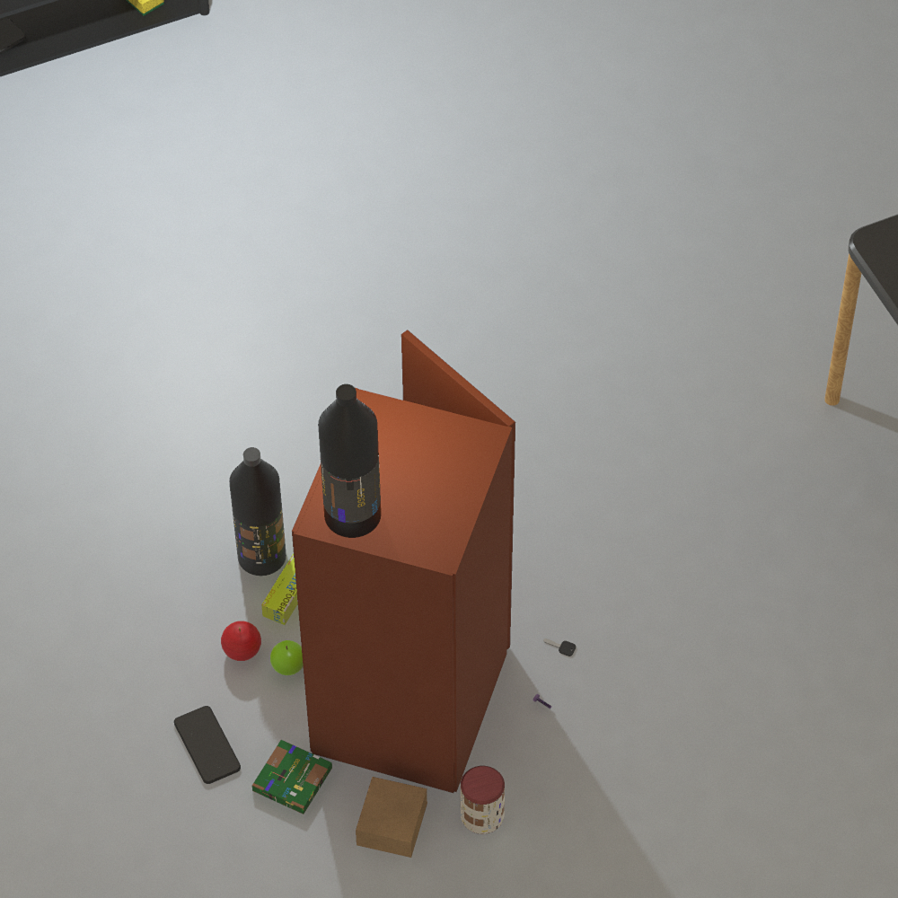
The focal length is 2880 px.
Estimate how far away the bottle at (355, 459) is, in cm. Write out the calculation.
Physical size ~ 8.7 cm
Edges: (320, 461), (378, 459)
Size in the image = sqrt((378 - 320)**2 + (461 - 459)**2) = 58 px
Depth = focal length * physical size / size in the image = 2880 * 8.7 / 58 = 432.0 cm
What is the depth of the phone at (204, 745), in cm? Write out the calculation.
Physical size ~ 6.8 cm
Edges: (190, 753), (225, 735)
Size in the image = sqrt((225 - 190)**2 + (753 - 735)**2) = 39 px
Depth = focal length * physical size / size in the image = 2880 * 6.8 / 39 = 502.2 cm
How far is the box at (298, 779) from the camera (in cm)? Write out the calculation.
Physical size ~ 10.2 cm
Edges: (266, 763), (318, 789)
Size in the image = sqrt((318 - 266)**2 + (789 - 763)**2) = 58 px
Depth = focal length * physical size / size in the image = 2880 * 10.2 / 58 = 506.5 cm
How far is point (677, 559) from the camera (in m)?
5.198
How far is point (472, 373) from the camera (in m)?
5.452
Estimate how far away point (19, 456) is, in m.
5.341
